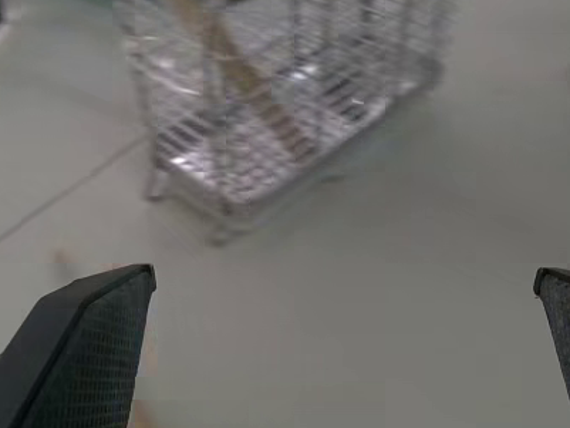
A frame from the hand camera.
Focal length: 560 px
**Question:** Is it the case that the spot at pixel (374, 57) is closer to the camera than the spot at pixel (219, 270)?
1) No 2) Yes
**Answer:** 1

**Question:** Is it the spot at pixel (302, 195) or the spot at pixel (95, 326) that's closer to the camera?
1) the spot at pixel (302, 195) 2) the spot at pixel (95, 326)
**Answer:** 2

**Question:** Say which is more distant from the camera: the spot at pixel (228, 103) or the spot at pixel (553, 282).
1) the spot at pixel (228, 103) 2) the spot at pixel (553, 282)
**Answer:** 1

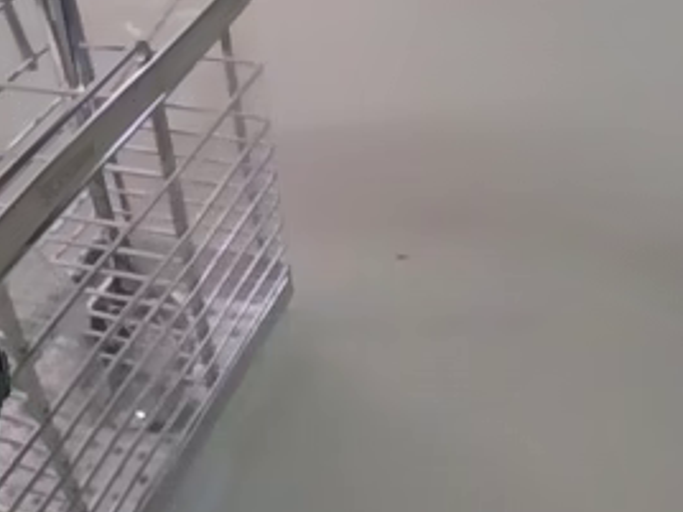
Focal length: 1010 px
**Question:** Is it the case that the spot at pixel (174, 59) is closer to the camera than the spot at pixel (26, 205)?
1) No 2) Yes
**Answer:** 1

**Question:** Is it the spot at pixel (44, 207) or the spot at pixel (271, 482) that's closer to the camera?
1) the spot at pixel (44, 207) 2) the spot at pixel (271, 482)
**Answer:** 1

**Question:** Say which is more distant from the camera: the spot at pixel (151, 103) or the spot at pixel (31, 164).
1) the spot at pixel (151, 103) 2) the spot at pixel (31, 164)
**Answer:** 1

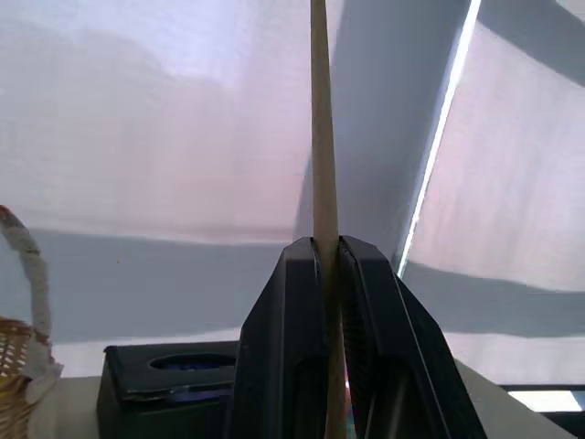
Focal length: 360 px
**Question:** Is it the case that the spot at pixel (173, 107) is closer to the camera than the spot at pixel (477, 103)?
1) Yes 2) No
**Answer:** 1

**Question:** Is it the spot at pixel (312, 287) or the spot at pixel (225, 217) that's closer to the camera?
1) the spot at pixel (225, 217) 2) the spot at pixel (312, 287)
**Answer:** 2

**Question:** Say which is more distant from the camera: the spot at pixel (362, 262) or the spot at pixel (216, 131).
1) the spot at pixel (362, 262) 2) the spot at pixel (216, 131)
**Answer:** 2

